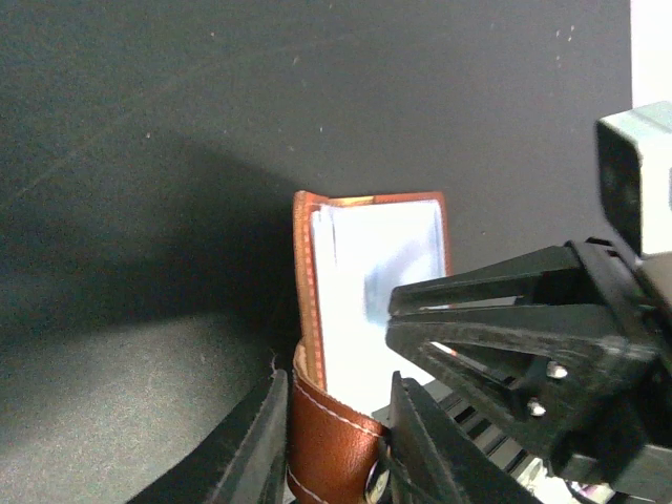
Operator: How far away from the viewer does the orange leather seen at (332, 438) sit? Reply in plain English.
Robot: It's roughly 0.087 m from the lens.
